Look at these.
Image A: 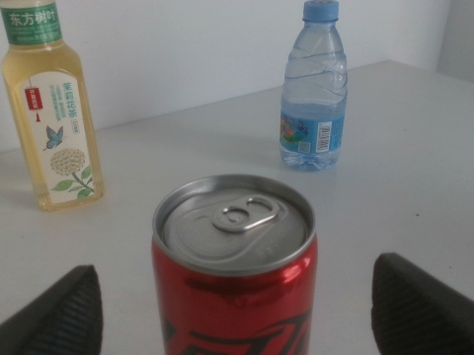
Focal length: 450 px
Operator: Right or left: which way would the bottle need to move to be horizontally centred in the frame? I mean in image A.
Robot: left
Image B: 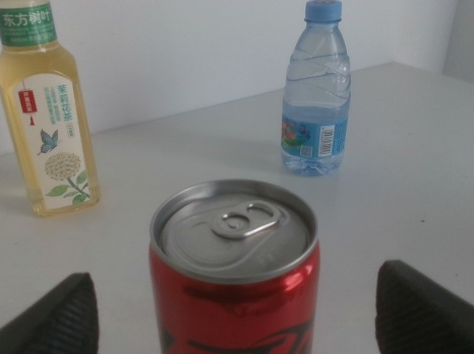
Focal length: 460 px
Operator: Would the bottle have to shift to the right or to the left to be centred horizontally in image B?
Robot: left
